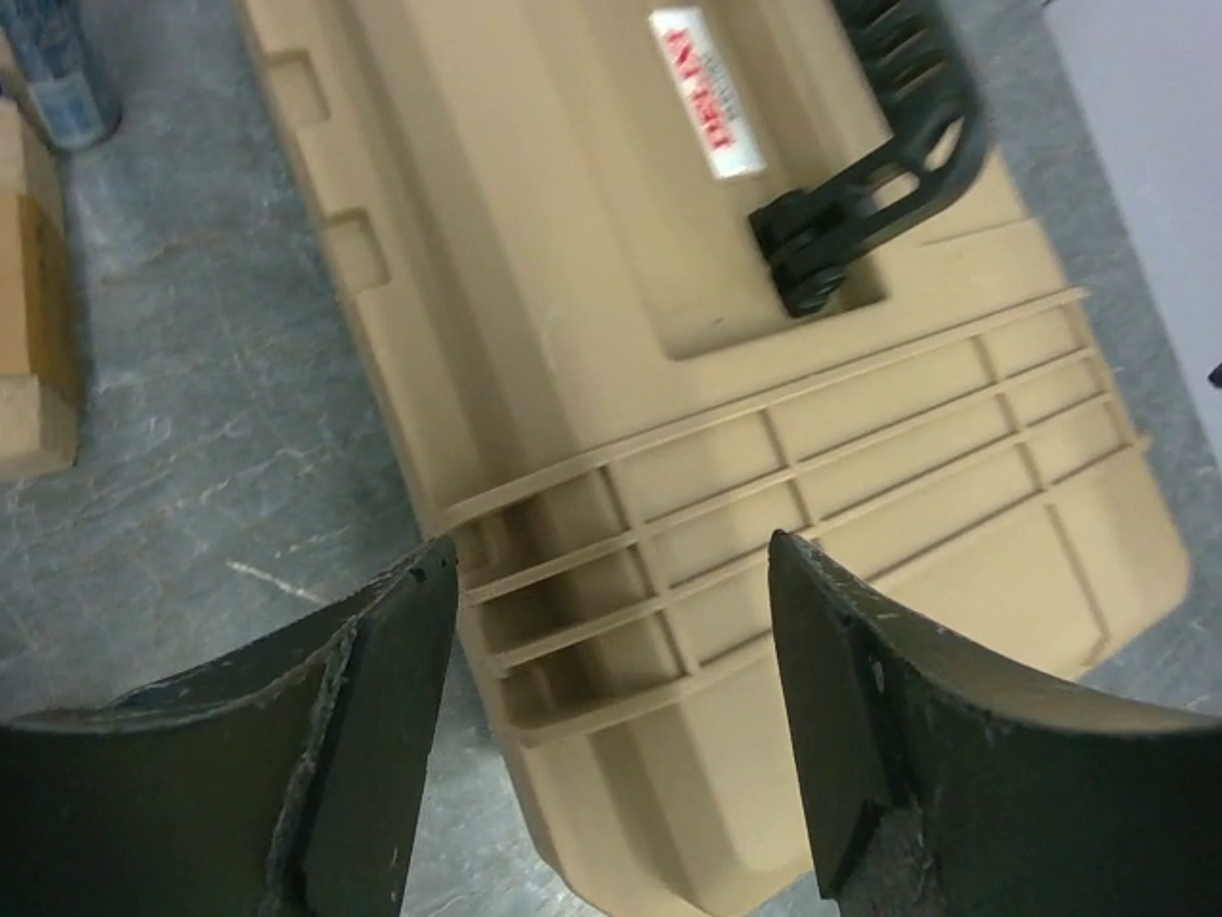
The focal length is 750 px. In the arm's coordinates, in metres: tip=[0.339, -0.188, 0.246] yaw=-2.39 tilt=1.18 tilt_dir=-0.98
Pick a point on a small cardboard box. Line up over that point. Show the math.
Small cardboard box: at (27, 325)
Spot straight below the gripper: (573, 575)
Gap right in the picture ≈ -0.166 m
Gap up in the picture ≈ 0.106 m
Picture right, in the arm's axes = (cos(yaw), sin(yaw)) = (cos(-2.39), sin(-2.39)) = (-0.731, -0.683)
Picture up, in the arm's axes = (-sin(yaw), cos(yaw)) = (0.683, -0.731)
Move = gap right · picture right + gap up · picture up = -0.166 · (-0.731, -0.683) + 0.106 · (0.683, -0.731) = (0.194, 0.036) m
Target = tip + move = (0.339, -0.188) + (0.194, 0.036) = (0.533, -0.152) m
Length of the move = √(0.194² + 0.036²) = 0.197 m
Lined up before moving (within 0.02 m)? 0.197 ≥ 0.02, so no
